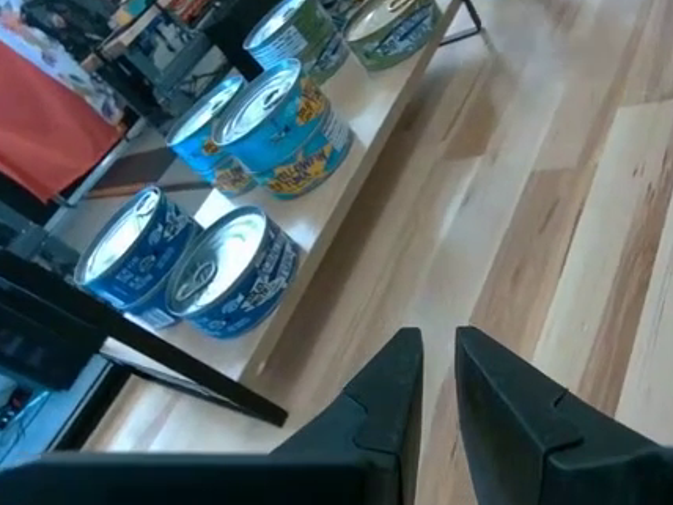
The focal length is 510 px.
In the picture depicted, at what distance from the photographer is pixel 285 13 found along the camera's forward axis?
0.499 metres

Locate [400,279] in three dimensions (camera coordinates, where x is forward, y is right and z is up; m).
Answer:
(0.334, 0.043, -0.018)

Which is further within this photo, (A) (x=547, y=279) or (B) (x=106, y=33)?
(B) (x=106, y=33)

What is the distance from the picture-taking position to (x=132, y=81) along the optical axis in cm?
349.5

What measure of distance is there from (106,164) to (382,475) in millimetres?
4668

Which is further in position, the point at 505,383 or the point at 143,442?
the point at 143,442

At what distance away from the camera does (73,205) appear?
4.126m

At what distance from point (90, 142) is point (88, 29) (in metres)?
1.069

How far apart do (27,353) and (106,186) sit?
1953 millimetres

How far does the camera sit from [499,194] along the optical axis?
0.323m

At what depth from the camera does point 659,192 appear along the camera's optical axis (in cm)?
24.7

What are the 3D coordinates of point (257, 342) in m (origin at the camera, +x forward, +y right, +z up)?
(0.305, -0.045, -0.053)

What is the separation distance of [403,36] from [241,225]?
0.700 ft

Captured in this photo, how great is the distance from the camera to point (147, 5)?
3217 mm

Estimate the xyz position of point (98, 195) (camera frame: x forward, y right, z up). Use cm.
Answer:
(415.4, -181.3, 43.2)

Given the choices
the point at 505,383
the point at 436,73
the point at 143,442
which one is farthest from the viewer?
the point at 436,73

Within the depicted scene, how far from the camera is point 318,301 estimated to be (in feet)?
1.227

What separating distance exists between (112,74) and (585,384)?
375.5 cm

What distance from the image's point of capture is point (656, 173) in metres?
0.256

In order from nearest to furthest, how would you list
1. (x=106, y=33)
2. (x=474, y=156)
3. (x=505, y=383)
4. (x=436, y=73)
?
(x=505, y=383), (x=474, y=156), (x=436, y=73), (x=106, y=33)

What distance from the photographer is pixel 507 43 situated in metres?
0.434

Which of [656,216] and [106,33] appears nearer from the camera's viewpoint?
[656,216]

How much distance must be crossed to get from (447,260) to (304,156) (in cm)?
13.0
